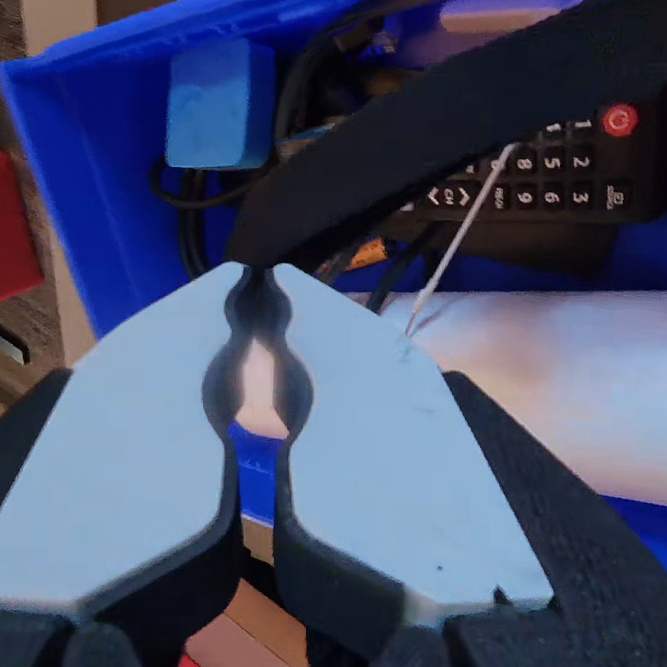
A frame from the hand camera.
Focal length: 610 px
<question>What distance separates the spot at pixel <112, 194> from the spot at pixel <549, 464> (cm)? Answer in JSON.</question>
<answer>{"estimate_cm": 23.9}</answer>
<question>What distance separates the spot at pixel <335, 130> from the spot at pixel <281, 256> (cm)? Answer in JSON.</question>
<answer>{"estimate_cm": 3.0}</answer>
<question>What distance separates the spot at pixel <643, 649> from the spot at pixel <578, 323> (cm)? Answer in JSON.</question>
<answer>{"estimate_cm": 16.4}</answer>
<question>Report the depth value at the spot at pixel <578, 323>. [cm] Answer in JSON.</question>
<answer>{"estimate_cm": 21.7}</answer>
<question>If I'm looking through this camera, how far away is the spot at pixel <281, 256> (cm)? Answer in JSON.</question>
<answer>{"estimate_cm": 13.9}</answer>
<question>Depth to the spot at pixel <549, 464>, please. [cm] Answer in JSON.</question>
<answer>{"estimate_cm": 8.5}</answer>
